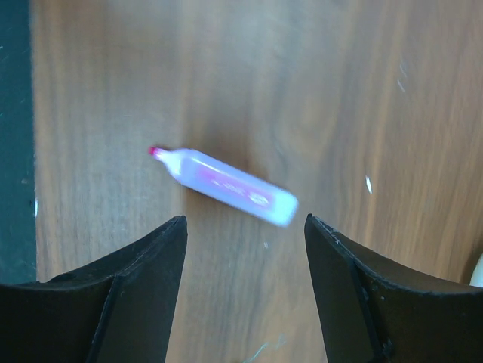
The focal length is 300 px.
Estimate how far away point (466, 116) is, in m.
0.22
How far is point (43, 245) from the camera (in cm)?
19.3
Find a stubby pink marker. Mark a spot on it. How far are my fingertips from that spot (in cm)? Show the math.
Where the fingertips would meet: pixel (244, 222), depth ≈ 14.9 cm
Stubby pink marker: pixel (201, 173), depth ≈ 18.5 cm
Forward = object depth − fingertip depth = 18.5 − 14.9 = 3.6 cm
Right of the fingertips ≈ -2.7 cm
Down from the fingertips ≈ -2.6 cm
Total distance = √(forward² + right² + down²) = √(3.6² + (-2.7)² + (-2.6)²) = 5.2 cm
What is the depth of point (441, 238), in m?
0.24
